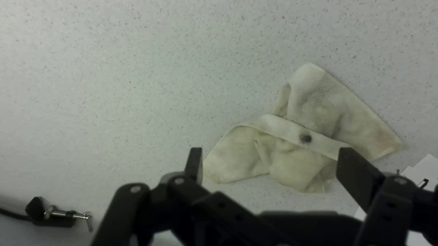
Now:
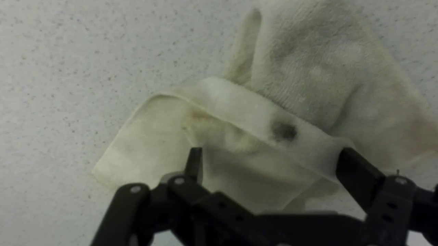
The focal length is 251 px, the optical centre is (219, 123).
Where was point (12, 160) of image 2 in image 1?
[153, 163]
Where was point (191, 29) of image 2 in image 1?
[255, 91]
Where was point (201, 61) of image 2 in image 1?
[260, 106]
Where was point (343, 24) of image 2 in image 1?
[331, 86]
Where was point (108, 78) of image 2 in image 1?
[212, 117]
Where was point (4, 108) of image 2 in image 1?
[156, 134]
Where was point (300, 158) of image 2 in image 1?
[315, 153]
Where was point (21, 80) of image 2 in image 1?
[167, 120]
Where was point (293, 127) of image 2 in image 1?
[310, 136]
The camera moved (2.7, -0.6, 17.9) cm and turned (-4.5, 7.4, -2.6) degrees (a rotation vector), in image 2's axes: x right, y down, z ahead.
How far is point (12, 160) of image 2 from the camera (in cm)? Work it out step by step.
In image 1: (153, 163)
Lens distortion: small
Corrected for the turn = (153, 163) rotated by (4.5, -7.4, 2.6) degrees = (116, 140)
Disparity in x = 116 - 12 = 104 px
Pixels from centre = 116 - 219 = -103 px
Depth = (focal length * move right - pixels from centre * move ahead) / disparity = (251 * 2.7 - (-103) * 17.9) / 104 = (677.7 - (-1843.7)) / 104 = 2521.4 / 104 = 24.2 cm
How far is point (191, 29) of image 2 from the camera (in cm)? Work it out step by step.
In image 1: (255, 91)
Lens distortion: small
Corrected for the turn = (255, 91) rotated by (4.5, -7.4, 2.6) degrees = (224, 72)
Disparity in y = 72 - 29 = 43 px
Pixels from centre = 72 - 123 = -51 px
Depth = (focal length * move down - pixels from centre * move ahead) / disparity = (251 * (-0.6) - (-51) * 17.9) / 43 = (-150.6 - (-912.9)) / 43 = 762.3 / 43 = 17.7 cm
